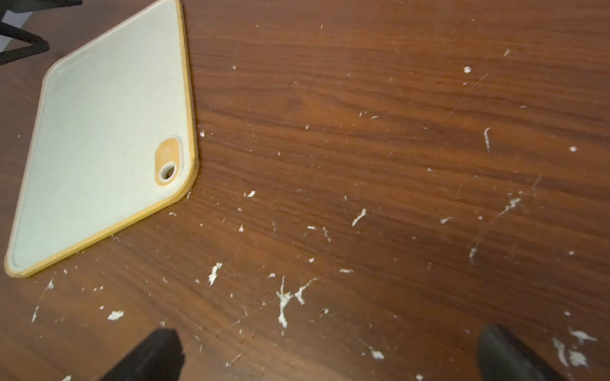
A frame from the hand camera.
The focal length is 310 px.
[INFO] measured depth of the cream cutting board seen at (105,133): 12.4 inches
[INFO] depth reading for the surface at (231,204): 9.2 inches
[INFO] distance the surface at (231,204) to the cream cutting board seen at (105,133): 7.1 inches
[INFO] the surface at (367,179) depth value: 8.0 inches
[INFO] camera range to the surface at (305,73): 10.0 inches
